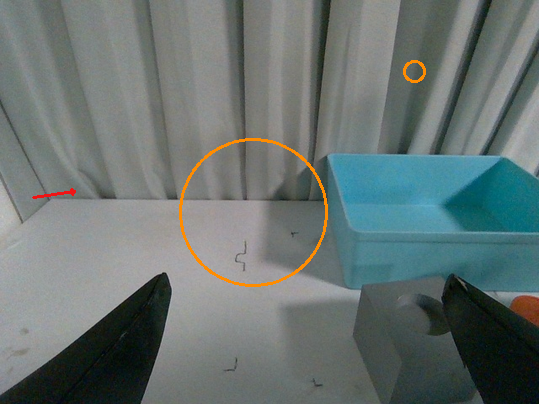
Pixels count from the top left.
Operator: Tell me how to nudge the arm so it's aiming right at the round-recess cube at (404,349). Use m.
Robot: 0.106 meters right and 0.176 meters down
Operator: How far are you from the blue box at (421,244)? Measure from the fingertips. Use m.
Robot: 0.347 meters
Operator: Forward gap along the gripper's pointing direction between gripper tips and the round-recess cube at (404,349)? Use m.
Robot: 0.106 meters
